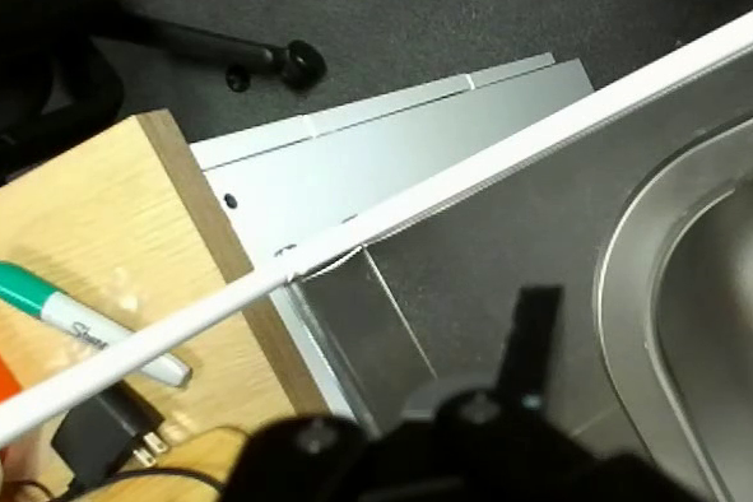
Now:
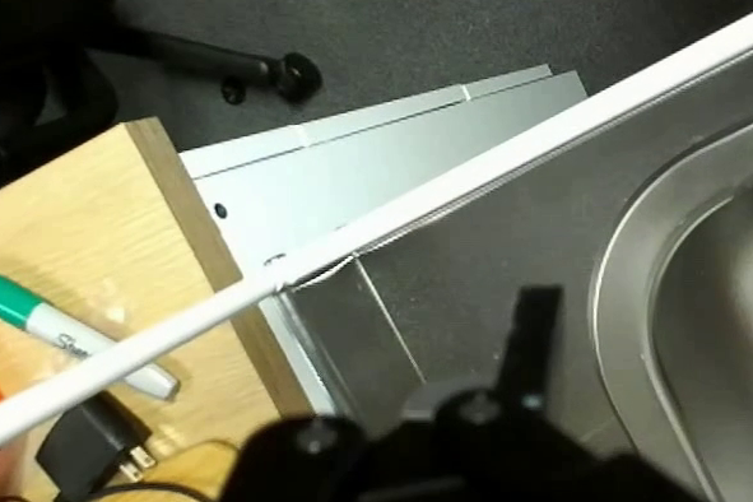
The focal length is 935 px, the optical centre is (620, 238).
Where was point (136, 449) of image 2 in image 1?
[150, 434]
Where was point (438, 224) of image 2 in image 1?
[443, 216]
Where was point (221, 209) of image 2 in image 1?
[230, 200]
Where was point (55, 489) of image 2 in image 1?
[70, 474]
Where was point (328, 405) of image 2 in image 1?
[338, 394]
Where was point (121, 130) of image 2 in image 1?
[133, 122]
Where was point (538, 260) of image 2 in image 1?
[542, 251]
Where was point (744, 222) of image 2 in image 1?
[746, 213]
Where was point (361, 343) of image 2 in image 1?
[369, 332]
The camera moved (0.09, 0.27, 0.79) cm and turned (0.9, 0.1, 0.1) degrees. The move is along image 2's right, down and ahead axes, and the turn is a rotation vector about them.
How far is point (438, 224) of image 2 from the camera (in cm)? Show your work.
Match in image 1: (443, 216)
Lens distortion: small
With the camera's turn undone = (443, 216) rotated by (-0.9, -0.1, -0.1) degrees = (441, 231)
Parallax in y = 231 − 224 = 7 px, too small to triangulate
Depth ≈ 48.3 cm
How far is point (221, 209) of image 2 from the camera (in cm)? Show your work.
Match in image 1: (230, 200)
Lens distortion: small
With the camera's turn undone = (230, 200) rotated by (-0.9, -0.1, -0.1) degrees = (228, 215)
Parallax in x = 228 − 221 = 7 px, too small to triangulate
Depth ≈ 55.4 cm
